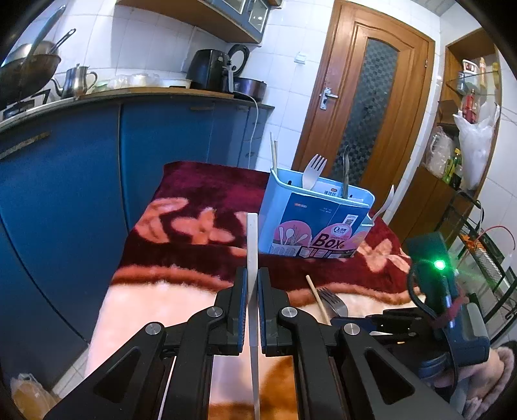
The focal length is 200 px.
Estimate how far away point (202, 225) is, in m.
0.32
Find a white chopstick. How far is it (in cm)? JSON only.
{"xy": [252, 246], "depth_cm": 12.5}
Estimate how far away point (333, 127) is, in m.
1.26
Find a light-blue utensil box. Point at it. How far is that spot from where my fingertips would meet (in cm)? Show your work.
Where the fingertips would meet: at (253, 273), depth ≈ 13.1 cm
Light-blue utensil box: at (318, 216), depth ≈ 24.7 cm
Ahead = object depth − fingertip depth = 24.7 − 13.1 = 11.6 cm
Right of the fingertips ≈ 8.3 cm
Down from the fingertips ≈ -4.0 cm
Distance = √(ahead² + right² + down²) = √(11.6² + 8.3² + (-4.0)²) = 14.8 cm
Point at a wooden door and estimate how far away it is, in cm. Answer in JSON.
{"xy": [365, 107], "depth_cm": 110.2}
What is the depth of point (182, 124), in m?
0.63
